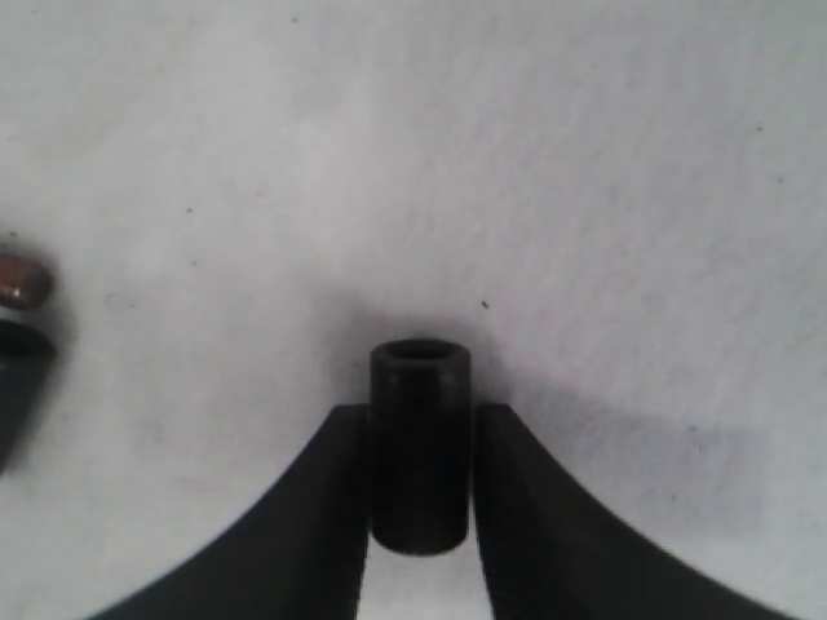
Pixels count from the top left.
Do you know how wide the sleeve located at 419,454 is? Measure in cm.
1.6cm

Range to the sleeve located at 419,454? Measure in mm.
103mm

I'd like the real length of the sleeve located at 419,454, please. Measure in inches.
1.4in

